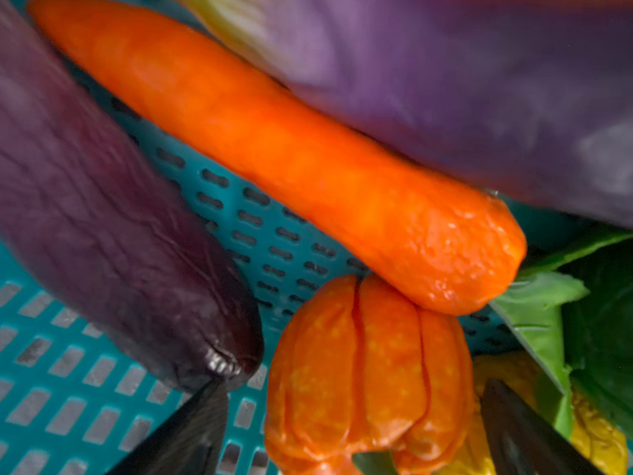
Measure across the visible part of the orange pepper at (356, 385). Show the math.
True size ≈ 6.0 cm
Endpoints: (268, 385), (472, 385)
Size in pixels = 472 - 268 = 204 px
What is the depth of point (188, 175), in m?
0.100
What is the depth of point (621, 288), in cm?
8.2
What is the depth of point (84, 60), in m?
0.068
